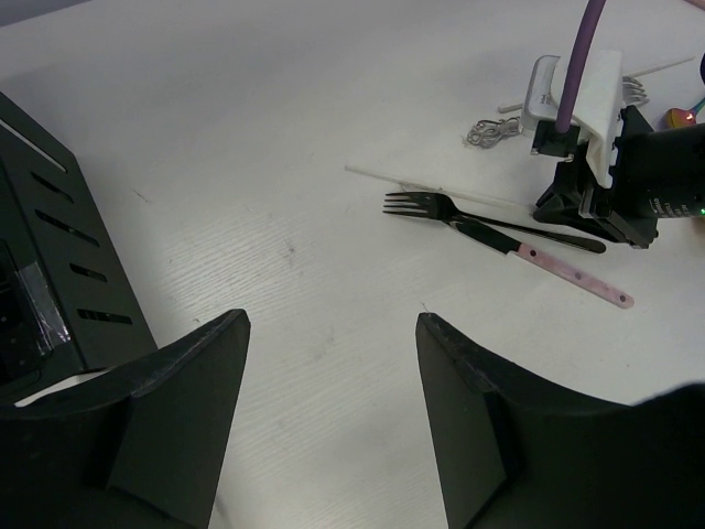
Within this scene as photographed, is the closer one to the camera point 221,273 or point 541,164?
point 221,273

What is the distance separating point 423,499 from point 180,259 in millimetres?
277

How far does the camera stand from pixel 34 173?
26.0cm

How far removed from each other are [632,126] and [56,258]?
359 mm

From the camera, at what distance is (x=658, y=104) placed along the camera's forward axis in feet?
1.407

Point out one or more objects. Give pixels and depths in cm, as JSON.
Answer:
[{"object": "black caddy", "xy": [66, 254], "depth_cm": 25.2}]

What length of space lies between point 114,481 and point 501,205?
0.381 m

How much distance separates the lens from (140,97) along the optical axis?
372 millimetres

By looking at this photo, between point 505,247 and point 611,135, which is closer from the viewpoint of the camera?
point 611,135

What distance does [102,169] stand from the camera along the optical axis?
35.8 centimetres

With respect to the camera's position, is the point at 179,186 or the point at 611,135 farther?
the point at 179,186

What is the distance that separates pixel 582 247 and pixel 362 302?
0.209 m

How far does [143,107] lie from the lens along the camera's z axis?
0.371m

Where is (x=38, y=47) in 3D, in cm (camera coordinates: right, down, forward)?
(-26.9, -19.4, 36.9)

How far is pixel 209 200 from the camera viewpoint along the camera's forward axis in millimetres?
364

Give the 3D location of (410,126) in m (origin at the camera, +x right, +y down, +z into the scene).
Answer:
(0.057, -0.133, 0.395)

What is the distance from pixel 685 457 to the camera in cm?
3.7

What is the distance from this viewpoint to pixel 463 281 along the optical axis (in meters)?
0.376
